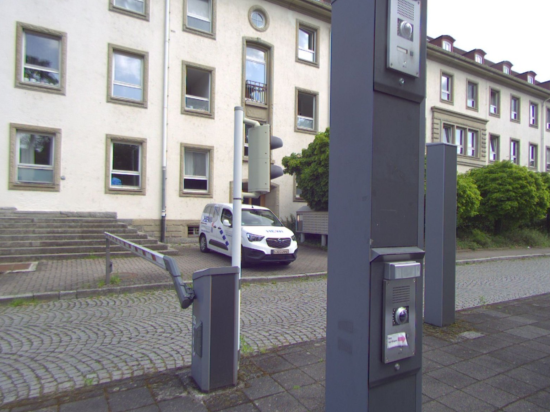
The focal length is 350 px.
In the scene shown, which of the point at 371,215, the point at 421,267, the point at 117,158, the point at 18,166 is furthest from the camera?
the point at 117,158

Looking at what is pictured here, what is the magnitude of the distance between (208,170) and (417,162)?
14.9m

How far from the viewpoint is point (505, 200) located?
17959 mm

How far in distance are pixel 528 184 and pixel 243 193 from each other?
1992 centimetres

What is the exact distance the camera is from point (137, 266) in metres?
9.15

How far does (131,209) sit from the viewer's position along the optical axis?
14.1 metres

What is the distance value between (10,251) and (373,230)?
14.6 m

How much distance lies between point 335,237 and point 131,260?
30.0ft

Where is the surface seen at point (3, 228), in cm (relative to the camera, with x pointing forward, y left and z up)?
(1004, 795, -63)

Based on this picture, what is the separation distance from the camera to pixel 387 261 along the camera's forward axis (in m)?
11.9

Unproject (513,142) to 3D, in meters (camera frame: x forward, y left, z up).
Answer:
(29.62, -19.83, 5.12)

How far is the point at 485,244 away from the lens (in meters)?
17.6

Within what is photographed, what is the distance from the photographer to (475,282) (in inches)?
327

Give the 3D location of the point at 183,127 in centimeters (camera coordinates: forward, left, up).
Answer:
(1524, 402, 329)

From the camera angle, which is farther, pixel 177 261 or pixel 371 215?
pixel 371 215

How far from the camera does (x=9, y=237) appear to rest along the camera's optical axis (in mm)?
9902

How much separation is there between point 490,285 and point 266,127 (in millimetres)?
7189

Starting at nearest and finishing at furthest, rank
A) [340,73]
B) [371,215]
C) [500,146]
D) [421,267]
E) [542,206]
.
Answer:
[340,73], [421,267], [371,215], [542,206], [500,146]

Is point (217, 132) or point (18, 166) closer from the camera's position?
point (18, 166)

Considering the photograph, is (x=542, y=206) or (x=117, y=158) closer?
(x=117, y=158)

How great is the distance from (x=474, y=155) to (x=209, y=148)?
20.5 meters

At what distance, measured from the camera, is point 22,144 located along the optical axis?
1286 centimetres

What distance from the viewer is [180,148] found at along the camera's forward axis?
1515 centimetres
